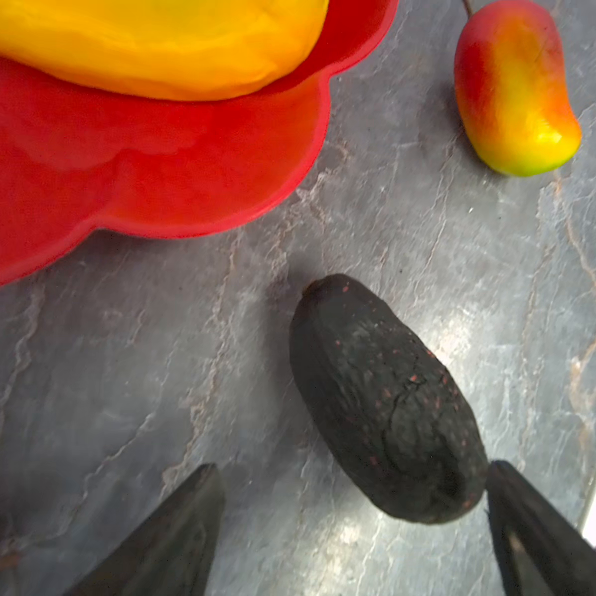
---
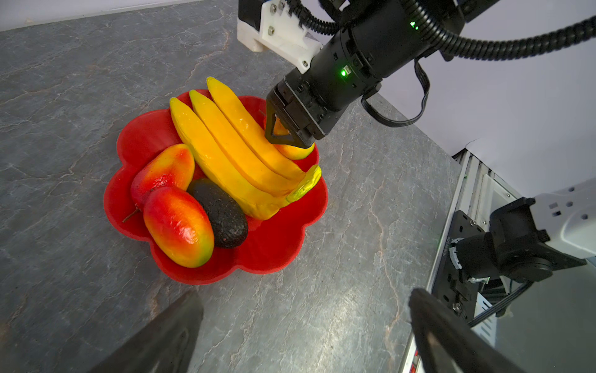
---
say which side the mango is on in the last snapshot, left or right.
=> Left
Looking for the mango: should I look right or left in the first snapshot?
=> Right
